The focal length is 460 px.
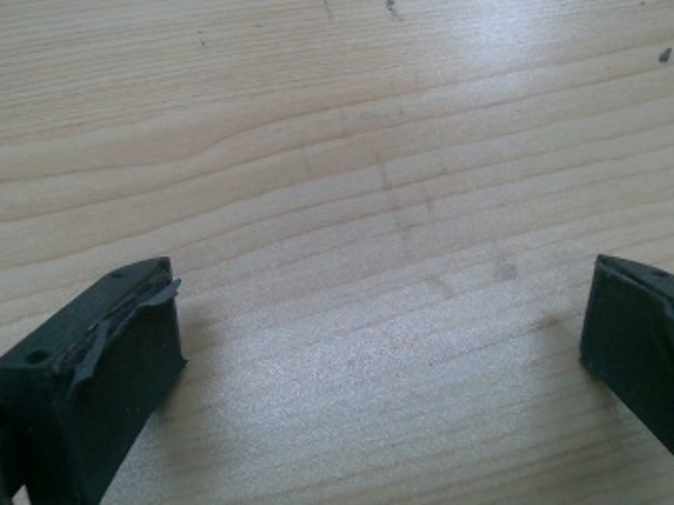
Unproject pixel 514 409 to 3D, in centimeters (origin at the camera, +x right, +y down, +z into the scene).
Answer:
(3.8, 3.3, 9.7)

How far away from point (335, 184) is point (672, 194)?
89mm

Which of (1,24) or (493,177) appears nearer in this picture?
(493,177)

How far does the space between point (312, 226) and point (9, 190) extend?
0.082 metres

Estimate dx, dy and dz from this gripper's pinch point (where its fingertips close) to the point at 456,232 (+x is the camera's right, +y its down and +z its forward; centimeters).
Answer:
(2.1, -1.3, 0.1)

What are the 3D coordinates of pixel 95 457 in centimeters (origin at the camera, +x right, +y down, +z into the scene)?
(-3.4, 2.9, 6.4)

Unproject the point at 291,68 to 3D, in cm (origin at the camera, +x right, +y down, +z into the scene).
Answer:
(-1.4, -5.7, 14.0)

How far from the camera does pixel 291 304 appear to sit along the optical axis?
0.106 m

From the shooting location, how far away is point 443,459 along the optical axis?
93 mm

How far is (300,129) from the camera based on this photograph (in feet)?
0.424

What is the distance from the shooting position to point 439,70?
5.50 inches

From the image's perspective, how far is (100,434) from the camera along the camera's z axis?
6.5cm

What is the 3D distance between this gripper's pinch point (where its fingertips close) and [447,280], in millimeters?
18

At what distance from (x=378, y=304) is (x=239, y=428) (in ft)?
0.133

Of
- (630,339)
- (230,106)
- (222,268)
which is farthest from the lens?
(230,106)

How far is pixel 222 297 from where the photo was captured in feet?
0.351

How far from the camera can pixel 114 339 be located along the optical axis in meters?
0.067

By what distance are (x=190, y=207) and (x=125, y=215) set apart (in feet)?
0.055

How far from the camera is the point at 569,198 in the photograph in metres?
0.119

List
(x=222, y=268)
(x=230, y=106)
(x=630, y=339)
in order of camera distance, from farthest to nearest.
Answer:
(x=230, y=106), (x=222, y=268), (x=630, y=339)

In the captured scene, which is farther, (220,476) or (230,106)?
(230,106)

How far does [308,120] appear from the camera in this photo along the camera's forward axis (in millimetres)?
131

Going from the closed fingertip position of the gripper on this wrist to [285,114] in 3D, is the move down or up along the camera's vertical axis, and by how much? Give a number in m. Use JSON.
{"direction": "up", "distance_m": 0.047}

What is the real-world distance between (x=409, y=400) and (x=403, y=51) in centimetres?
10.5

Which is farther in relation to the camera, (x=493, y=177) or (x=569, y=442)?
(x=493, y=177)

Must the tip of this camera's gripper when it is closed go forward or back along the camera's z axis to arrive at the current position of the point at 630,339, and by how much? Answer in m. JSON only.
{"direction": "back", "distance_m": 0.036}
